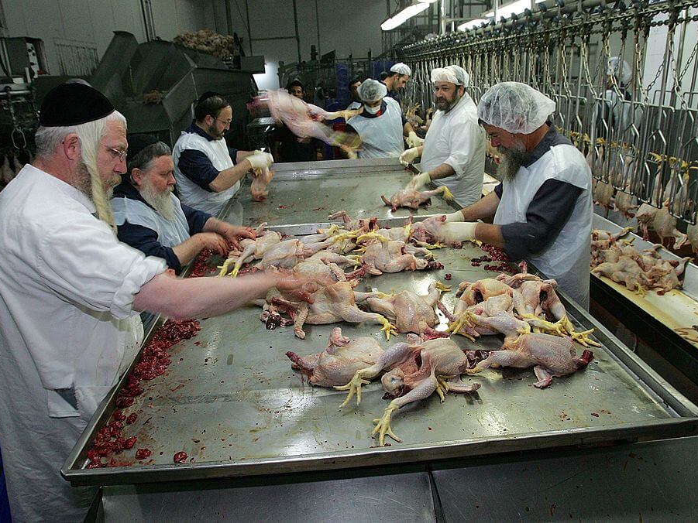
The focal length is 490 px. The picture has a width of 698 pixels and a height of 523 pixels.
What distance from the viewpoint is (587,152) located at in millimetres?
5206

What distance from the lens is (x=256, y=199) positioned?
4.90 meters

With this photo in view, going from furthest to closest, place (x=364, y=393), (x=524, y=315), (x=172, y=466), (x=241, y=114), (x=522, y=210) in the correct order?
(x=241, y=114) > (x=522, y=210) > (x=524, y=315) > (x=364, y=393) > (x=172, y=466)

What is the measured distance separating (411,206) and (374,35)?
60.9 feet

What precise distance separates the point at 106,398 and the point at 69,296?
1.63ft

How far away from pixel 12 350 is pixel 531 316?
7.46 feet

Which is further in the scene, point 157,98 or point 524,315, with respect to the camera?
point 157,98

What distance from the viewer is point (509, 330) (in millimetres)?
2271

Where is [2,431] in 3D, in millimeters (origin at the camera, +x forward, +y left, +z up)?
(2153, 1528, -750)

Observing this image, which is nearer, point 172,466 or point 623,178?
point 172,466

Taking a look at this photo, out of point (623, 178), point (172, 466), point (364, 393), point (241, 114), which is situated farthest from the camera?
point (241, 114)

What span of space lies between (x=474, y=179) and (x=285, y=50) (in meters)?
17.3

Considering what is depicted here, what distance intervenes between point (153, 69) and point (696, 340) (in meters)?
8.32

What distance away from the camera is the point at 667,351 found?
3387 millimetres

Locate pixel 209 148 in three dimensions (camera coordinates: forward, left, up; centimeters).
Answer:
(477, 135, 109)

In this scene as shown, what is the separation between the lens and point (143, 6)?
13.1 metres

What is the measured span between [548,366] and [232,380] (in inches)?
52.3

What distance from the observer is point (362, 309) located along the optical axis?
8.74 ft

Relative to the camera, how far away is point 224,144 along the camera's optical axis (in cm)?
519

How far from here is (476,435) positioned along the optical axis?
1.74 meters

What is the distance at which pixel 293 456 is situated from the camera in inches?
64.7

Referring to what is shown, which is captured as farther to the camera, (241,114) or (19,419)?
(241,114)

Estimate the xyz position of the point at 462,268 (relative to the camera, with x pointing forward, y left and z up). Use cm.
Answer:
(311, -71, -4)
